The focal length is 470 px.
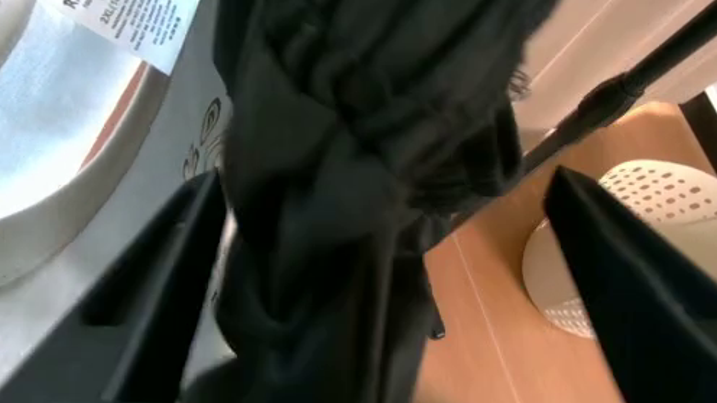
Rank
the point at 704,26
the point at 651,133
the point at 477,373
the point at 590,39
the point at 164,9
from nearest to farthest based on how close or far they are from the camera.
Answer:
the point at 164,9 → the point at 704,26 → the point at 590,39 → the point at 477,373 → the point at 651,133

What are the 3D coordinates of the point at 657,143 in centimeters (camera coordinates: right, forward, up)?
(85.0, 134.1, 16.6)

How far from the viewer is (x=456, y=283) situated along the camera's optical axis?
1.199m

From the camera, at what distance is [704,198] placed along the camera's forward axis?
1.012m

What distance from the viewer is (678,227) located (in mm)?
1104

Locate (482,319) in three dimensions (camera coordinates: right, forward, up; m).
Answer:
(0.308, 1.177, -0.295)

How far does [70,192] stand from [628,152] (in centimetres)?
145.0

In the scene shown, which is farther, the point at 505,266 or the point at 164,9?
the point at 505,266

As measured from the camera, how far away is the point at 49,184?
149 millimetres

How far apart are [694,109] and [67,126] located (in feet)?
5.272

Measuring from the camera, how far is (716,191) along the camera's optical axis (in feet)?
3.235

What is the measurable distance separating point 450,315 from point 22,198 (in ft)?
3.662

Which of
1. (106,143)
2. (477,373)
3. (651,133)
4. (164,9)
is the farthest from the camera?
(651,133)

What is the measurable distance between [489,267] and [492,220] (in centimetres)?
12.8

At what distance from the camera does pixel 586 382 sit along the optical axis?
1159 mm

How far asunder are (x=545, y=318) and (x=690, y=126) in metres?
0.732

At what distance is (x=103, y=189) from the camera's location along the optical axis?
0.178 m

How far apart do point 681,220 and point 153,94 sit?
48.31 inches

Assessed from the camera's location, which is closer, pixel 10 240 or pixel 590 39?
pixel 10 240

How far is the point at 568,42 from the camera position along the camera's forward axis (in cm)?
70.5

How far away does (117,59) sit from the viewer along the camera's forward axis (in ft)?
0.498

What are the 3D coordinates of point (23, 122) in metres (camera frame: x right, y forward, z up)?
(-0.099, 0.137, 0.024)

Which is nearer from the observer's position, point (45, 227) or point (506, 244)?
point (45, 227)
